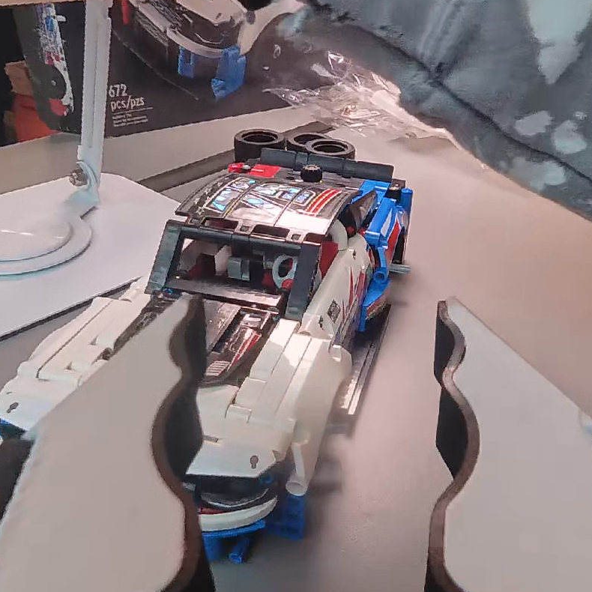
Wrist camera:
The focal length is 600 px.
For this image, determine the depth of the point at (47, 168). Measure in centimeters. 52.2 cm
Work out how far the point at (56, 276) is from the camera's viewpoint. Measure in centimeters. 36.9 cm
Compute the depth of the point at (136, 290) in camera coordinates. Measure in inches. 10.7 in
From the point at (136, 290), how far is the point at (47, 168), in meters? 0.299 m
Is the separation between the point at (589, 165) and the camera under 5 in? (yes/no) no
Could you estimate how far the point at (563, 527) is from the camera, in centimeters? 7.3 cm
